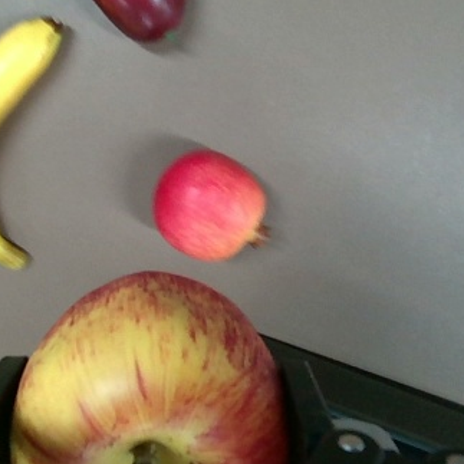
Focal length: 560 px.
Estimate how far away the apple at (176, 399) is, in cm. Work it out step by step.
Real size ≈ 6.3 cm
Edges: (16, 399), (282, 399)
Size in pixels = 282 - 16 = 266 px
Depth = focal length · real size / size in pixels = 560 · 6.3 / 266 = 13.3 cm
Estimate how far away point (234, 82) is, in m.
0.42
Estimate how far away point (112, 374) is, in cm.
12.2
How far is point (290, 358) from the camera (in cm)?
45.6
